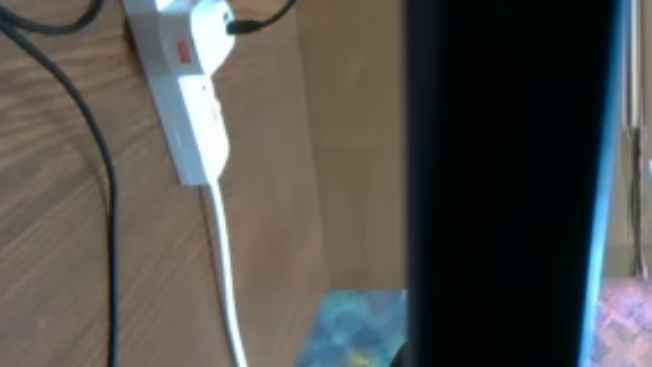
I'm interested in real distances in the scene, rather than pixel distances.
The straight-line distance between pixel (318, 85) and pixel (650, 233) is 510 millimeters.
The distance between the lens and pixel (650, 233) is 997 millimeters.
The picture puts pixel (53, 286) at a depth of 448 millimeters.
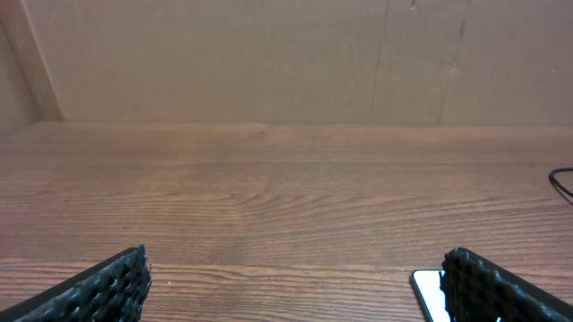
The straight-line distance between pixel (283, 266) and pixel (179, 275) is 105 millimeters.
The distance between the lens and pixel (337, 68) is 572 millimeters.
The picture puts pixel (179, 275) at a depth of 291 millimeters.
